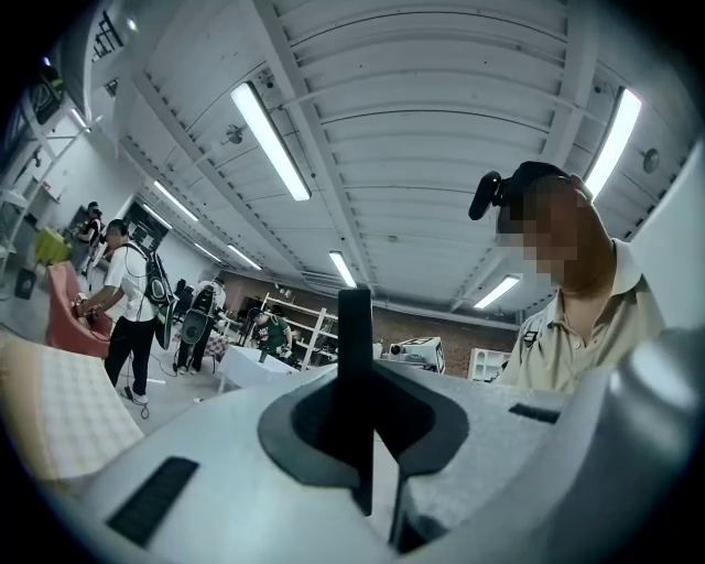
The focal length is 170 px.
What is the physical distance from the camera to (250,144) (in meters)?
1.47

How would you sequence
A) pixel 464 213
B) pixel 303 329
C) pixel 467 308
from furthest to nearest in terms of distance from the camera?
pixel 303 329
pixel 467 308
pixel 464 213

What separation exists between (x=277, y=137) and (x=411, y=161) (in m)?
1.20

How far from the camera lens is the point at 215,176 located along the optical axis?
1.90 metres

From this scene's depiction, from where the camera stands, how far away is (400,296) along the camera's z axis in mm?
4206

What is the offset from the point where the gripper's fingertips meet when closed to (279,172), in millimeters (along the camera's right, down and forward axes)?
(-737, -1100, 1267)

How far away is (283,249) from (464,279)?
3893 millimetres

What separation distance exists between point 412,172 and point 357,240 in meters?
1.30

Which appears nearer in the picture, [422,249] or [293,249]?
[422,249]

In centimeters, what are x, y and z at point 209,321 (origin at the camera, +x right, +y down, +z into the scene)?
(-215.4, 62.0, 199.1)

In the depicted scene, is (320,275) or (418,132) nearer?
(418,132)

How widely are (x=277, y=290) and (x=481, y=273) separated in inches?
207.39

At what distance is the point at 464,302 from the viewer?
3440 millimetres

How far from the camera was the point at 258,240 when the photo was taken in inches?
150.02

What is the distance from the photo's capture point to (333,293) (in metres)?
4.73

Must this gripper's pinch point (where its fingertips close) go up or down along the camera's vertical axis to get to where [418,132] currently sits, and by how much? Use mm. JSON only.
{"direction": "up", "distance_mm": 1278}

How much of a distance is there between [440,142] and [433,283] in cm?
265.7

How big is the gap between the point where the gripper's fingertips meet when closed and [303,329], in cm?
464.7

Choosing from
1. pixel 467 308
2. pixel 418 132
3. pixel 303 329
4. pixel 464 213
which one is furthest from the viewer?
pixel 303 329

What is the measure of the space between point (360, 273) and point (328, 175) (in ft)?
7.87

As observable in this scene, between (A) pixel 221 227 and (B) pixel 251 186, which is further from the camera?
(A) pixel 221 227

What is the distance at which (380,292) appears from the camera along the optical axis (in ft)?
14.03

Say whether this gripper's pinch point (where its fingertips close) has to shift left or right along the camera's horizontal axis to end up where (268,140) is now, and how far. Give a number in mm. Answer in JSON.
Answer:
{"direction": "left", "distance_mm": 735}

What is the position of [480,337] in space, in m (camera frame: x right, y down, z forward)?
(3.163, 1.452, 3.454)

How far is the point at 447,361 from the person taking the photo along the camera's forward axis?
3.43 metres

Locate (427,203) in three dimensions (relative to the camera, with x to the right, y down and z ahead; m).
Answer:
(0.828, -0.861, 1.686)

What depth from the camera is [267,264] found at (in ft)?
17.22
